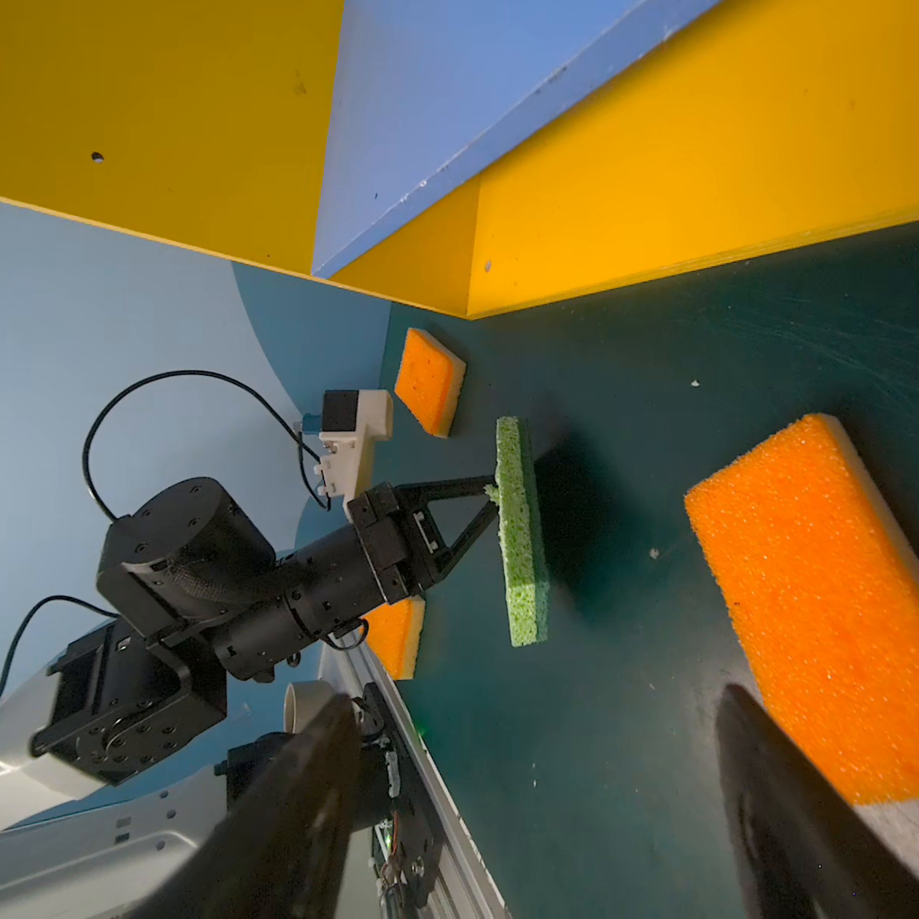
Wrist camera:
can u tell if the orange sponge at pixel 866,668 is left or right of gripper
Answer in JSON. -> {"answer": "right"}
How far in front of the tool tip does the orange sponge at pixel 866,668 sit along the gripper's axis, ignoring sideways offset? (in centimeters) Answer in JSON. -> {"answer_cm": 5.5}
